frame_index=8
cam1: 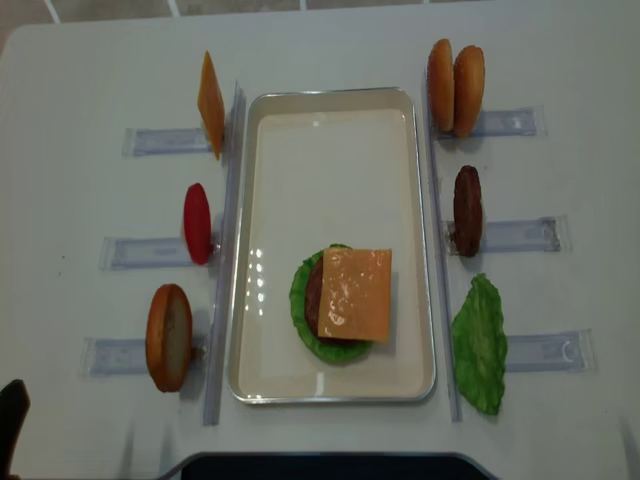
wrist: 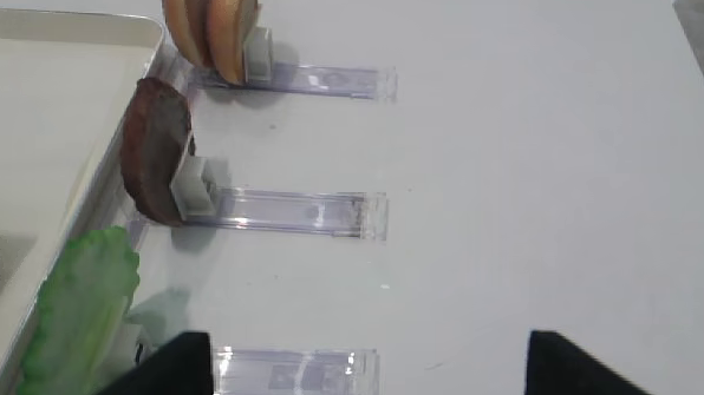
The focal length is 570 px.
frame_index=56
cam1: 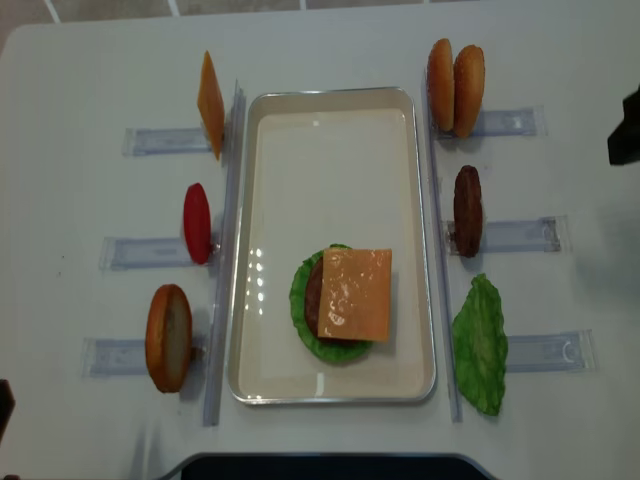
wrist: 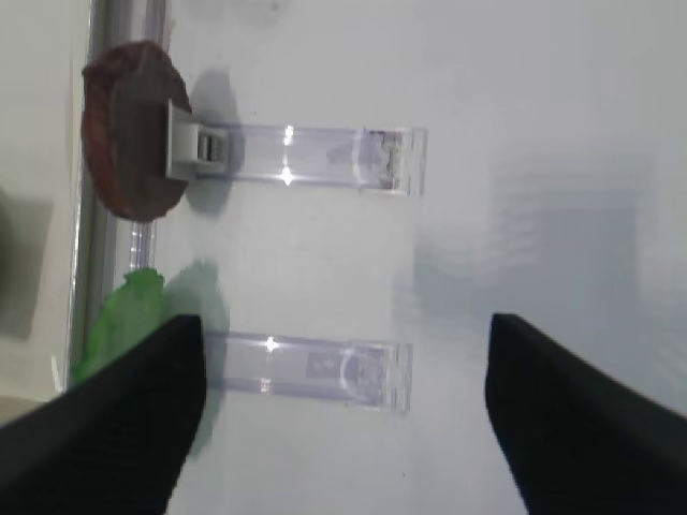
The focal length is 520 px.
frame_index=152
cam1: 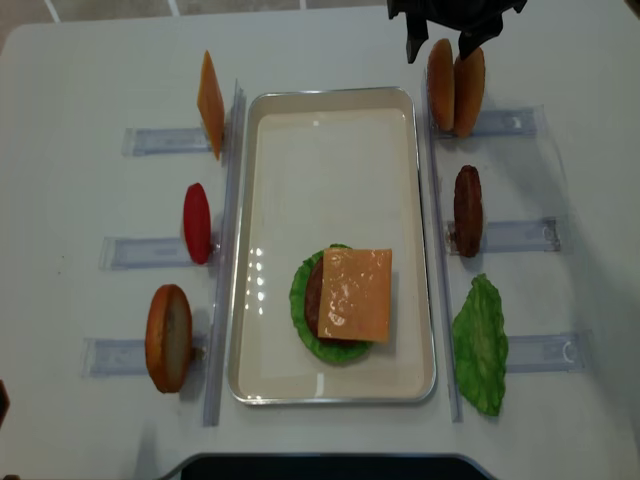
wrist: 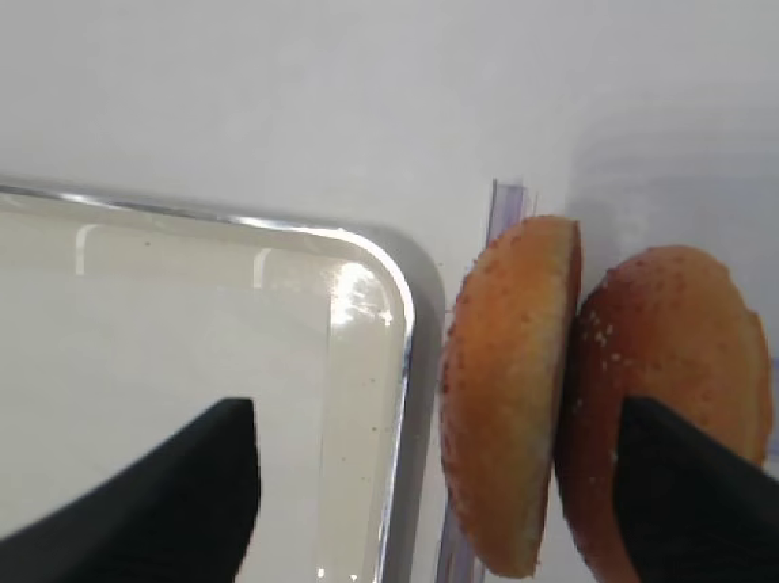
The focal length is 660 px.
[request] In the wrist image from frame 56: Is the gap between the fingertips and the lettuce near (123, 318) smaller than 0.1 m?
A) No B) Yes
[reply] A
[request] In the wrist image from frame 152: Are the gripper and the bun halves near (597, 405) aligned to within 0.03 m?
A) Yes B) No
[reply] B
